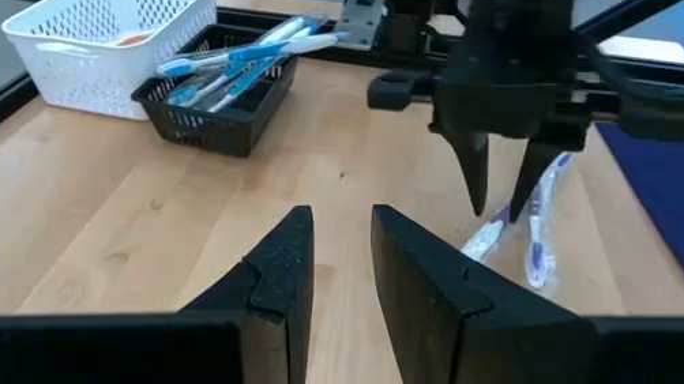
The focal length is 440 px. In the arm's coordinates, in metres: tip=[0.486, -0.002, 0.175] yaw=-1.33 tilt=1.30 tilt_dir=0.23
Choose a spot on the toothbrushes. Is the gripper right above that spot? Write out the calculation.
Toothbrushes: at (538, 236)
Spot straight below the gripper: below the picture
Error right in the picture ≈ 0.169 m
Error up in the picture ≈ 0.138 m
Picture right, in the arm's axes = (cos(yaw), sin(yaw)) = (cos(-1.33), sin(-1.33)) = (0.238, -0.971)
Picture up, in the arm's axes = (-sin(yaw), cos(yaw)) = (0.971, 0.238)
Move = error right × picture right + error up × picture up = 0.169 × (0.238, -0.971) + 0.138 × (0.971, 0.238) = (0.174, -0.131) m
New position = tip + move = (0.486, -0.002) + (0.174, -0.131) = (0.660, -0.133) m
Length of the move = √(0.174² + (-0.131)²) = 0.218 m
Lined up (within 0.02 m)? 0.218 ≥ 0.02, so no
